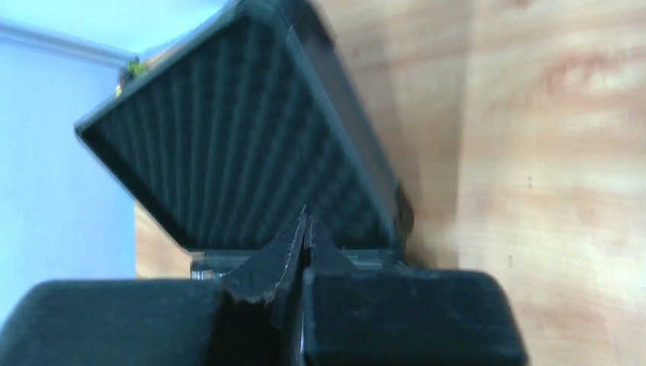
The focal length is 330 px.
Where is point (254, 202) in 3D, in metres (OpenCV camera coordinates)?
(-0.066, 0.021, 0.330)

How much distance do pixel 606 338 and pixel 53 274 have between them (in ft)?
2.647

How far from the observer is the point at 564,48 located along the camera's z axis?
229mm

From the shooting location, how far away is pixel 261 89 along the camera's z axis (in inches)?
9.11

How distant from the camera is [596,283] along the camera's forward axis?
22.1 centimetres

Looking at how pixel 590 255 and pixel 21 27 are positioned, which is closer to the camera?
pixel 590 255

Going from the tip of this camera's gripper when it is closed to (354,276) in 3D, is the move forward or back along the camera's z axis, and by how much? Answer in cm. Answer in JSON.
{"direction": "back", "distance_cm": 11.5}

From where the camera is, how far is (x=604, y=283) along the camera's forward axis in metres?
0.219

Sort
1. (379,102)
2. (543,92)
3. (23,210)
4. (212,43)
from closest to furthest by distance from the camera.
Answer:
(212,43), (543,92), (379,102), (23,210)

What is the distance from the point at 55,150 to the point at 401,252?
676mm

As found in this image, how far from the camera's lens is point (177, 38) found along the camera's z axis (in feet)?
1.873

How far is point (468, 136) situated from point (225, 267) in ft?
0.994

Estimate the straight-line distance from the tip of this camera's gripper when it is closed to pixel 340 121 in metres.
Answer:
0.077

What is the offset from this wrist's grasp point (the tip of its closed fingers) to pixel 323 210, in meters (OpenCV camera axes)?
(0.009, 0.007, 0.133)

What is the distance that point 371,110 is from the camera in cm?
32.9

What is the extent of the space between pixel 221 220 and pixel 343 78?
9.61 inches

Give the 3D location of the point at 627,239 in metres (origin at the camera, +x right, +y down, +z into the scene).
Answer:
(0.201, 0.038, 0.211)

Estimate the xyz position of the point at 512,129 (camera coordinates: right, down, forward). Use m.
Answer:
(0.149, -0.040, 0.251)

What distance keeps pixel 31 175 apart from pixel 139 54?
0.301 metres

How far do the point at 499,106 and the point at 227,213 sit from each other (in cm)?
28.7

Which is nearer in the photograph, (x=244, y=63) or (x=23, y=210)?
(x=244, y=63)

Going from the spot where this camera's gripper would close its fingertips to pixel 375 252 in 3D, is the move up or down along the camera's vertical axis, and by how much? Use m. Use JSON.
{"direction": "down", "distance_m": 0.042}

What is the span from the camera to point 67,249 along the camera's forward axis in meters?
0.629

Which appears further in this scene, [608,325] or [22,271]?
[22,271]

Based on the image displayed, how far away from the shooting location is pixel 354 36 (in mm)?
339

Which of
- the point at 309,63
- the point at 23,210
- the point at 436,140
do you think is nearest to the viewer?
the point at 309,63

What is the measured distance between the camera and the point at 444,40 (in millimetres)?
282
